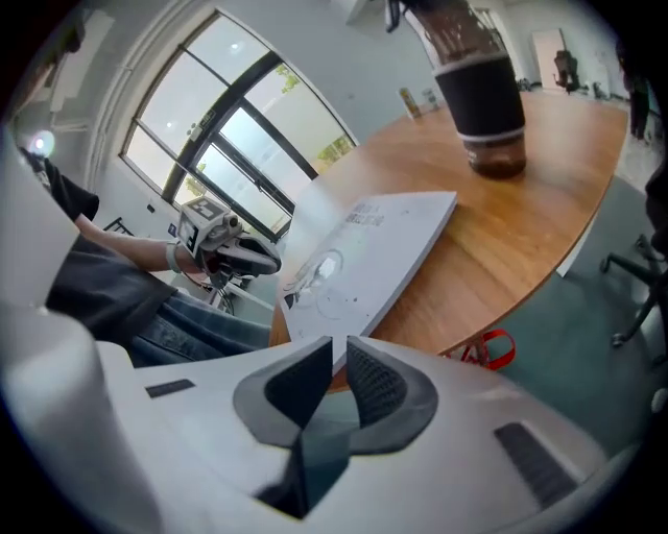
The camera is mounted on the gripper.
how far away is the point at (343,265) from the camera in this shot
(Unit: cm) Leave out the unit. 21.6
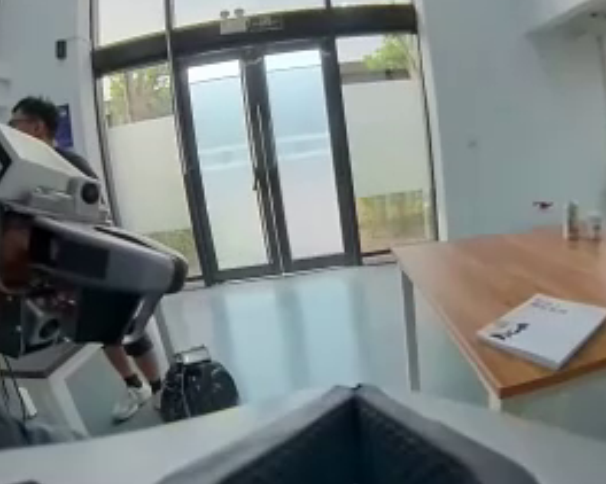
how far away is the point at (485,283) from the camera in this shot
(Unit: cm) Leave out the unit. 93.2
